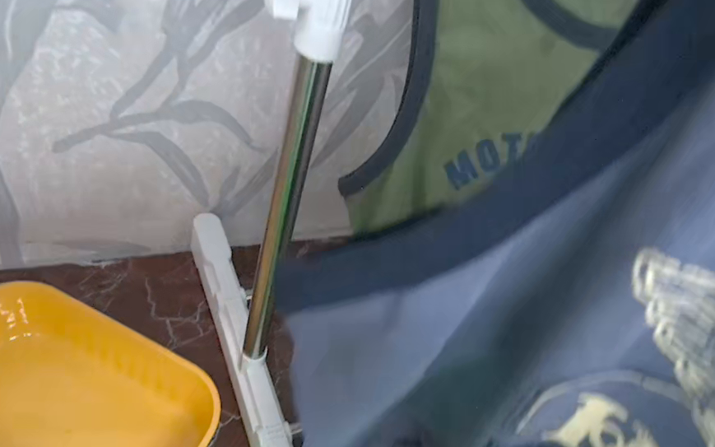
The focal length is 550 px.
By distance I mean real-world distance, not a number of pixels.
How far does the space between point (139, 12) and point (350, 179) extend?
230mm

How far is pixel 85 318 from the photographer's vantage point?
52.4 centimetres

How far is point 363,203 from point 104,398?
308 millimetres

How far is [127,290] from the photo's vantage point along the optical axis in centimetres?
62.4

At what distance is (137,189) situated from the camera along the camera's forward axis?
2.074 feet

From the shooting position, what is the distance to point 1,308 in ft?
1.710

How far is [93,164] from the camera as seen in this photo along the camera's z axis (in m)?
0.591

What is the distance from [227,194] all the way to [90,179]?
0.150m

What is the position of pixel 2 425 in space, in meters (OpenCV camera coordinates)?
(-0.314, 0.169, 0.487)

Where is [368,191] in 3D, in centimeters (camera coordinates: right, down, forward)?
(1.2, -2.7, 56.1)

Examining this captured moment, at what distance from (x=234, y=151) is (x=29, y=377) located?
300 millimetres

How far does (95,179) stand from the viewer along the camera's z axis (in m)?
0.605

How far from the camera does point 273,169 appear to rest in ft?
2.272

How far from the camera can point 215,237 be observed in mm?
651

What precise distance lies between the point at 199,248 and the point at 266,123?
153 mm

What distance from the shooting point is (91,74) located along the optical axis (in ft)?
1.745

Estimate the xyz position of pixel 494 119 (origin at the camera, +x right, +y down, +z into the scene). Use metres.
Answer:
(0.116, -0.079, 0.475)
